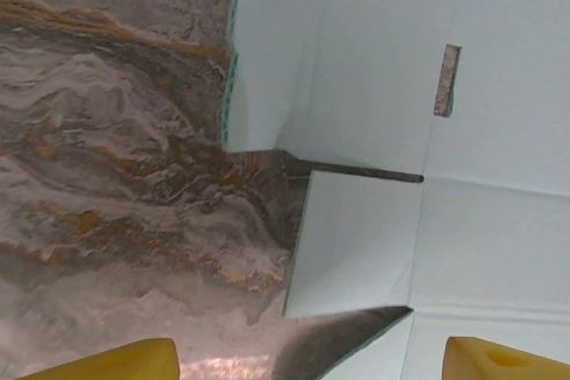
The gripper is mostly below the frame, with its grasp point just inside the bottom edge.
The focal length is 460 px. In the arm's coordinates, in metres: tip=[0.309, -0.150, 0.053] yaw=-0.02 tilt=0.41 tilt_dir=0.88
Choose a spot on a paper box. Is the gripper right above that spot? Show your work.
Paper box: at (528, 244)
Going straight down, the gripper lands at: (274, 300)
Offset right in the picture ≈ 0.084 m
Offset up in the picture ≈ 0.011 m
Picture right, in the arm's axes = (cos(yaw), sin(yaw)) = (cos(-0.02), sin(-0.02)) = (1.000, -0.020)
Picture up, in the arm's axes = (-sin(yaw), cos(yaw)) = (0.020, 1.000)
Move = offset right × picture right + offset up × picture up = 0.084 × (1.000, -0.020) + 0.011 × (0.020, 1.000) = (0.084, 0.009) m
Target = tip + move = (0.309, -0.150) + (0.084, 0.009) = (0.393, -0.141) m
Distance to move = √(0.084² + 0.009²) = 0.084 m
Lined up (within 0.02 m)? 0.084 ≥ 0.02, so no
